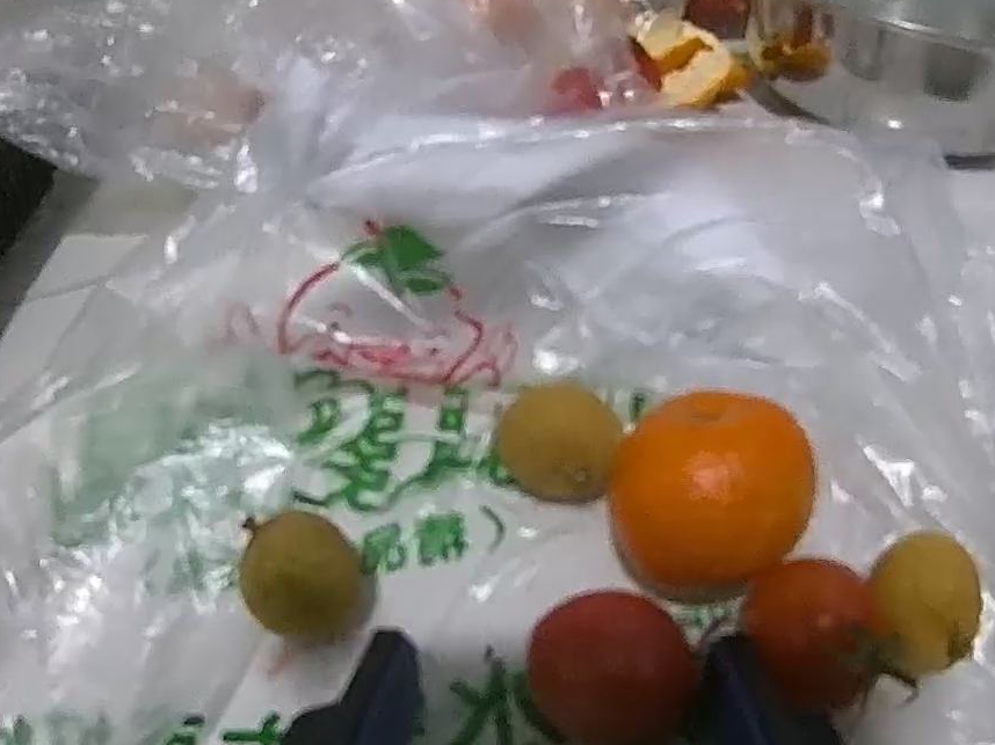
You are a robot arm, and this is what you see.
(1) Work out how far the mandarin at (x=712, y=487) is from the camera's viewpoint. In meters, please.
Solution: 0.114
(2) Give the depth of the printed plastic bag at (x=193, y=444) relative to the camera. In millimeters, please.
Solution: 159
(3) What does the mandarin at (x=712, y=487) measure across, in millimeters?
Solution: 37
